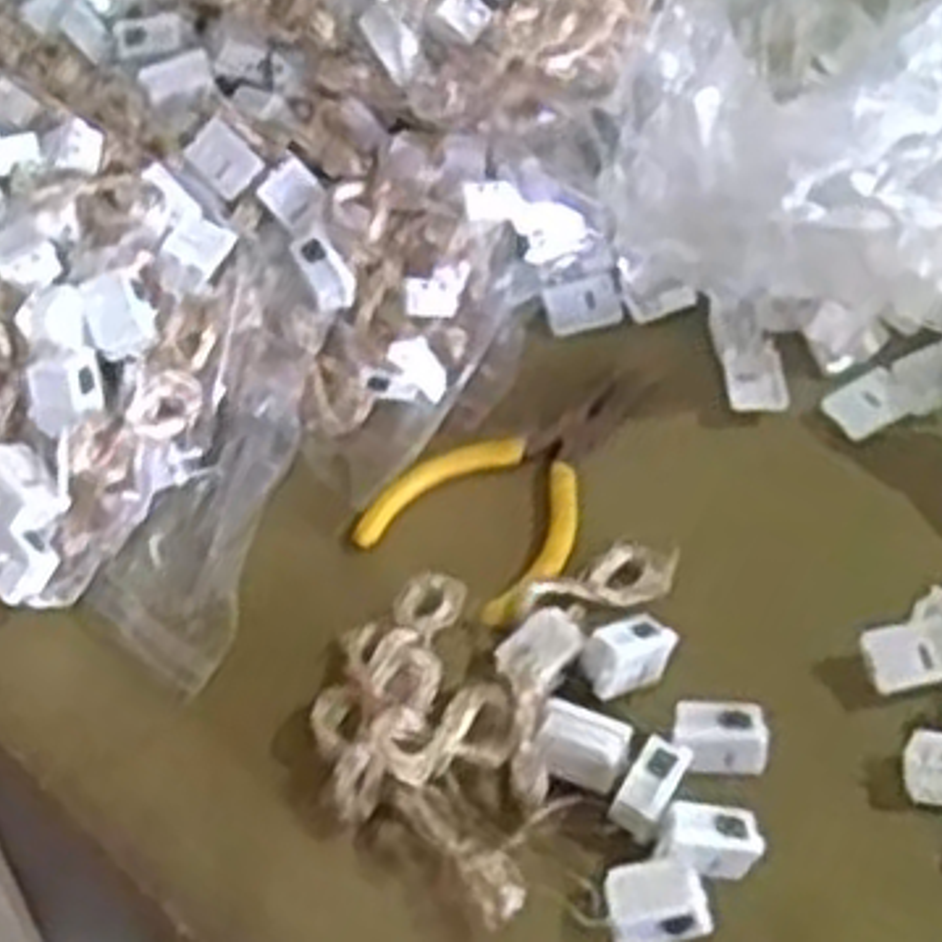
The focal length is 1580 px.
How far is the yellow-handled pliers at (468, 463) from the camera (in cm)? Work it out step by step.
Edges: (350, 545), (636, 376)
Physical size parallel to the image plane ≈ 11.5 cm
Size in the image = sqrt((636 - 350)^2 + (545 - 376)^2) = 332 px
Distance = focal length * physical size / size in the image = 1580 * 11.5 / 332 = 54.7 cm
